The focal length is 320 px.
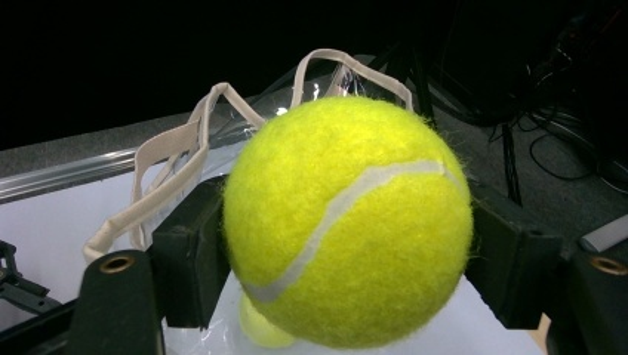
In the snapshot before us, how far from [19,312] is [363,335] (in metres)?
0.390

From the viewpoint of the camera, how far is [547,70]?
61.05 inches

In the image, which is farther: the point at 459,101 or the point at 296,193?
the point at 459,101

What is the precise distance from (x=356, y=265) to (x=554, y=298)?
0.145 ft

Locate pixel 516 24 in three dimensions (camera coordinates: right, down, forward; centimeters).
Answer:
(77.9, -58.7, 122.6)

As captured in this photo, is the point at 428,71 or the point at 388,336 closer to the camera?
the point at 388,336

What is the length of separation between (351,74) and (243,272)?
0.323 m

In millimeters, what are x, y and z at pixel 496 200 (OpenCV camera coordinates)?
(48, 6, 83)

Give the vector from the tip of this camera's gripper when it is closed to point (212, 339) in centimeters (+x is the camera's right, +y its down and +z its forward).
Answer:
(-10.5, 14.9, 19.5)

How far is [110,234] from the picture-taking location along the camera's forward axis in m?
0.147

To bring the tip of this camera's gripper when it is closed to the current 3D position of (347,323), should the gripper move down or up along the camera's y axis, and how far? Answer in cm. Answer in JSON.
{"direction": "down", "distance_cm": 2.4}

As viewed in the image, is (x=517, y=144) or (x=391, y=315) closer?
(x=391, y=315)

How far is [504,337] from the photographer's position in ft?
1.077

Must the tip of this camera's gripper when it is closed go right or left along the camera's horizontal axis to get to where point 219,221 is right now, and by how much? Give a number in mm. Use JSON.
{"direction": "left", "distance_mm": 32}

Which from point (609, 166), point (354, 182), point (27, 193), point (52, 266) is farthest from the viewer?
point (609, 166)

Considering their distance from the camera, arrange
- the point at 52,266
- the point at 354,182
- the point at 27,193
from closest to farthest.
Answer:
1. the point at 354,182
2. the point at 52,266
3. the point at 27,193

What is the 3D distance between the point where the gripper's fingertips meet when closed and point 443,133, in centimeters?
152.3

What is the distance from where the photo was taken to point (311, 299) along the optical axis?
2.65 inches

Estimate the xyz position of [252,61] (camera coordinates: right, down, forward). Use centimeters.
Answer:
(-24.7, -47.0, 130.6)

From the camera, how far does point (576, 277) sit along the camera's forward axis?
62 mm

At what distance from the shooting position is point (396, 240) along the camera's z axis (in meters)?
0.064

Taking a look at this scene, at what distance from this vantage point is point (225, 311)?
32.4 centimetres

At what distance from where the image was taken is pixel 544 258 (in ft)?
0.222

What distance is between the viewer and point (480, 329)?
0.332m

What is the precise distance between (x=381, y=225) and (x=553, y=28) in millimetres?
1826

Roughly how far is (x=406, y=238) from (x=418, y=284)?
0.035ft

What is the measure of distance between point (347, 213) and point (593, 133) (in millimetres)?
1946
